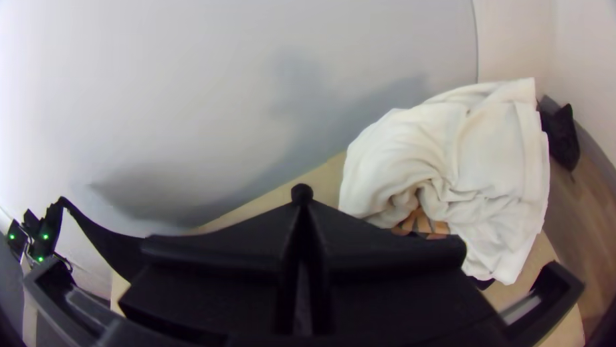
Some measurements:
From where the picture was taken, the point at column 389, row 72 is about 42.8 cm away.
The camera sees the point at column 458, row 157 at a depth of 18.6 cm.
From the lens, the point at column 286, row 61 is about 35.8 cm away.
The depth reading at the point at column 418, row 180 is 19.0 cm.
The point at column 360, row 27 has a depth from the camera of 34.4 cm.
